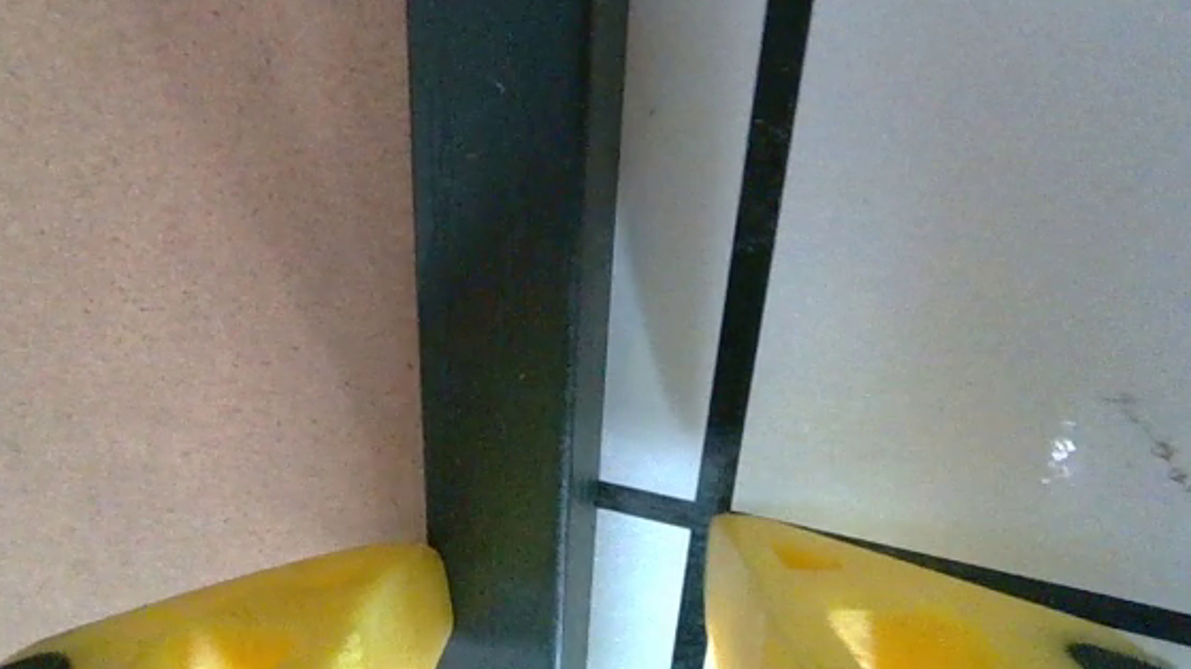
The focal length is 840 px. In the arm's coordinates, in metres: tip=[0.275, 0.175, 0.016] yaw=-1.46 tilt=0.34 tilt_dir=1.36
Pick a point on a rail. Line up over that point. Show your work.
Rail: at (497, 160)
Where the gripper would land: (557, 564)
Error right in the image ~ -0.003 m
Error up in the image ~ 0.047 m
Image right, in the arm's axes = (cos(yaw), sin(yaw)) = (cos(-1.46), sin(-1.46)) = (0.111, -0.994)
Image up, in the arm's axes = (-sin(yaw), cos(yaw)) = (0.994, 0.111)
Move = error right * image right + error up * image up = -0.003 * (0.111, -0.994) + 0.047 * (0.994, 0.111) = (0.046, 0.008) m
Target = tip + move = (0.275, 0.175) + (0.046, 0.008) = (0.321, 0.183) m
Distance to move = sqrt(0.046**2 + 0.008**2) = 0.047 m
Lined up to begin with (within 0.02 m)? 0.047 >= 0.02, so no
